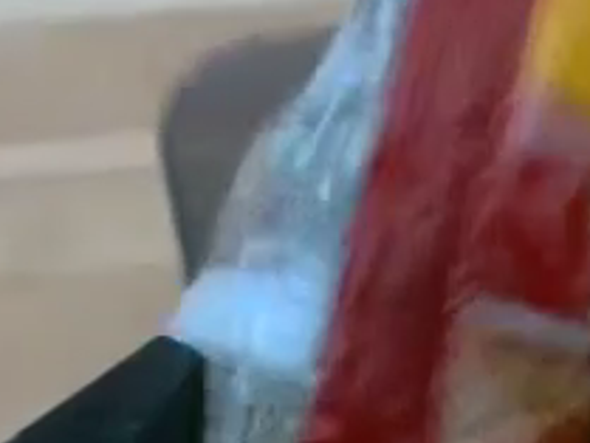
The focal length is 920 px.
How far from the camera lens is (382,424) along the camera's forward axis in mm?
82

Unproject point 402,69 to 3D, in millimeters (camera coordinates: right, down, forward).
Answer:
(10, -15, 90)

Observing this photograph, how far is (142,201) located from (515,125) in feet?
0.59

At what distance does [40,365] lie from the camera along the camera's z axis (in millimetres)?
228

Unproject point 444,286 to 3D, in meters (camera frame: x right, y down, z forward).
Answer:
(0.014, 0.006, 0.084)

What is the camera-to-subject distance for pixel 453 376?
8.3 cm

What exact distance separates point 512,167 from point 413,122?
1.0 centimetres

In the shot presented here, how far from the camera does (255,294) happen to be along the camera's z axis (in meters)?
0.09

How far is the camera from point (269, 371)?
0.289ft

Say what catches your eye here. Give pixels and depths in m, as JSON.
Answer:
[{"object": "red noodle packet", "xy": [416, 218], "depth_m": 0.086}]

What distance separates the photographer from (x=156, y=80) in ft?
0.91

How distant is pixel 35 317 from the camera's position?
23.5cm

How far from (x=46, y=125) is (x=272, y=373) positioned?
0.20 m

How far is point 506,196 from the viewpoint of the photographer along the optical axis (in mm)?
86

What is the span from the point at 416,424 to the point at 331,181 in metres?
0.03
